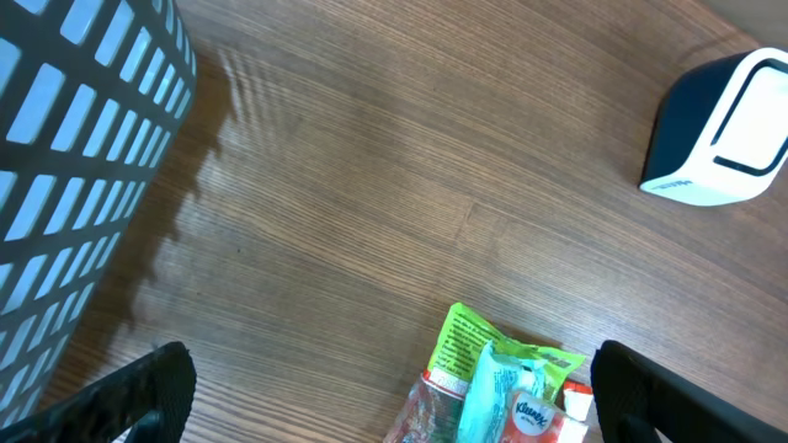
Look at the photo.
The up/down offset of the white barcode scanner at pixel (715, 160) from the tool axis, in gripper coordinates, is 2.6 cm down.
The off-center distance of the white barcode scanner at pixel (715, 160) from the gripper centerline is 26.8 cm to the right.
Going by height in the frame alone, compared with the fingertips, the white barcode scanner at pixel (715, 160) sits higher.
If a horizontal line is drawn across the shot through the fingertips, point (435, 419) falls below it.
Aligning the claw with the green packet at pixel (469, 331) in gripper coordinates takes 6.3 cm to the right and 15.9 cm down.
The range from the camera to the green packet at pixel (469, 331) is 33.7 cm.
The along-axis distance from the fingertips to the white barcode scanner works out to 24.9 cm.
